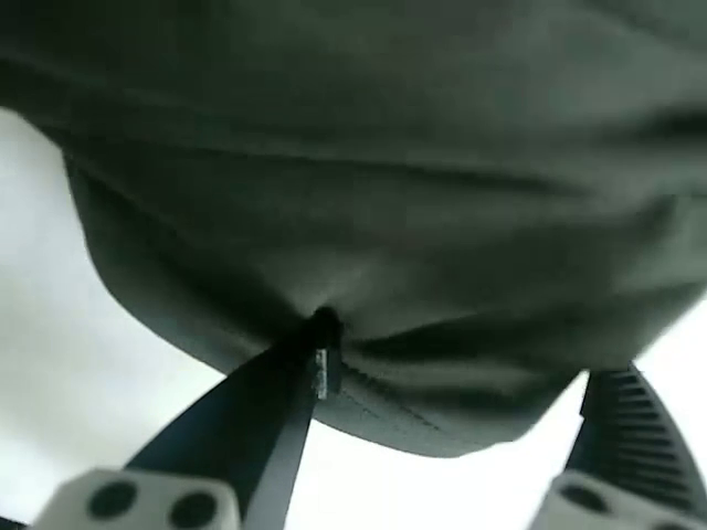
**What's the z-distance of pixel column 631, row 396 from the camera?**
9.8 cm

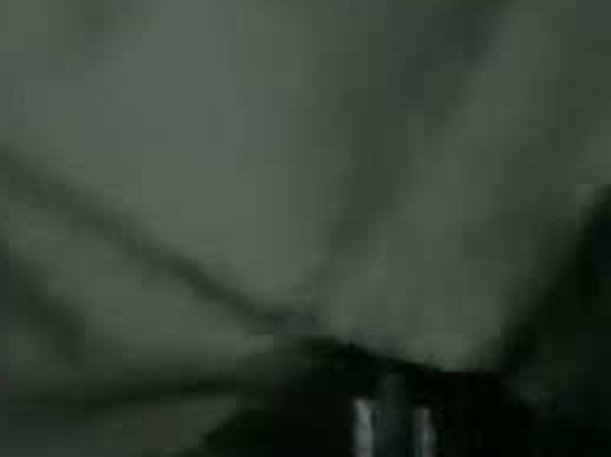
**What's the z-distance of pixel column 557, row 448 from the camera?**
10.8 cm

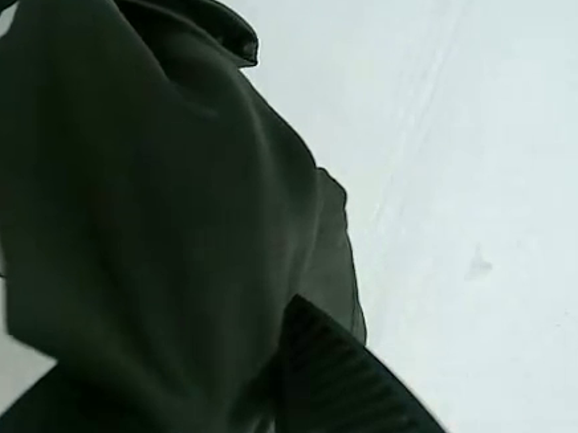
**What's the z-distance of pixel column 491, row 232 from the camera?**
28.2 cm

